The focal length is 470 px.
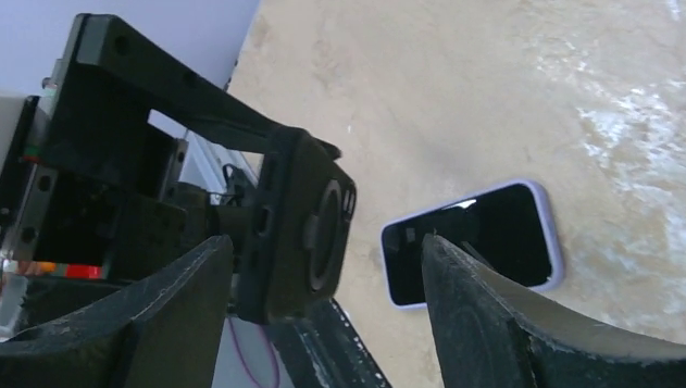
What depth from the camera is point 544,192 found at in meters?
0.32

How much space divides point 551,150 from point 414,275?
142mm

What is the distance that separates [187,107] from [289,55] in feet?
1.33

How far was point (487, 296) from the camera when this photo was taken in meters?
0.10

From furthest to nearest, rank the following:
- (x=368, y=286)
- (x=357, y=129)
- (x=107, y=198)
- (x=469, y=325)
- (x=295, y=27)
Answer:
(x=295, y=27) → (x=357, y=129) → (x=368, y=286) → (x=107, y=198) → (x=469, y=325)

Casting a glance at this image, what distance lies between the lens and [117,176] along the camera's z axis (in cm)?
19.7

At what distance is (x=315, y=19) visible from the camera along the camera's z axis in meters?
0.54

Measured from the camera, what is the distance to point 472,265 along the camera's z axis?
113 mm

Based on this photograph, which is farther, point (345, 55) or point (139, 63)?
point (345, 55)

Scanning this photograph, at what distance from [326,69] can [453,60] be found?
0.17m

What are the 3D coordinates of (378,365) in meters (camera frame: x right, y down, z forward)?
(0.032, 0.153, 0.424)

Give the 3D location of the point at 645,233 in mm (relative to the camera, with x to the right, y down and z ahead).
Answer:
(173, 22, 274)

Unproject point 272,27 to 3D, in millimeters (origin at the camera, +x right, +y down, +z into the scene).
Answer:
(-94, -221, 620)

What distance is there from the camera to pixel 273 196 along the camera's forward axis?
6.49 inches

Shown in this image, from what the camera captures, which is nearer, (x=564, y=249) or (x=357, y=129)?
(x=564, y=249)

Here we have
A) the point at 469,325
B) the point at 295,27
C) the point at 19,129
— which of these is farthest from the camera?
the point at 295,27

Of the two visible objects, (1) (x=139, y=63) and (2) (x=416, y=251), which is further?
(2) (x=416, y=251)

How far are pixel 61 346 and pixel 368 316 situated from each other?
1.286ft

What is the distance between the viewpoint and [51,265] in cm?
18.2

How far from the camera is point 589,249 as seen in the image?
296mm

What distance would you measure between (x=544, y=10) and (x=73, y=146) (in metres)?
0.31

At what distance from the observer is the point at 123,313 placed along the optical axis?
0.273ft

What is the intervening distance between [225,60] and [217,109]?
1.901 ft
